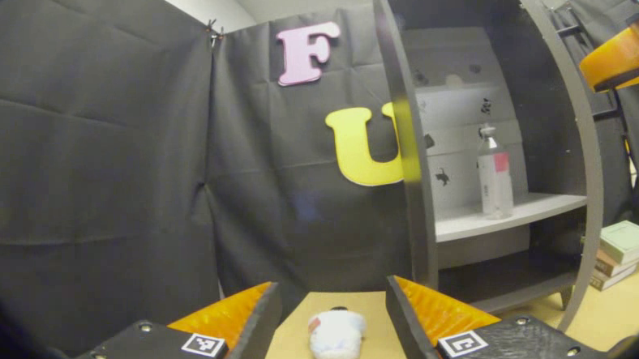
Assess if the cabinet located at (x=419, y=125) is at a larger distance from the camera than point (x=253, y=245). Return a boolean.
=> false
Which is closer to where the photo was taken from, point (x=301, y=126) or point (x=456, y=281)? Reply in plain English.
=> Closer: point (x=456, y=281)
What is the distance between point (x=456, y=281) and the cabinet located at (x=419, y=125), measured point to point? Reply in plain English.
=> Approximately 482 mm.
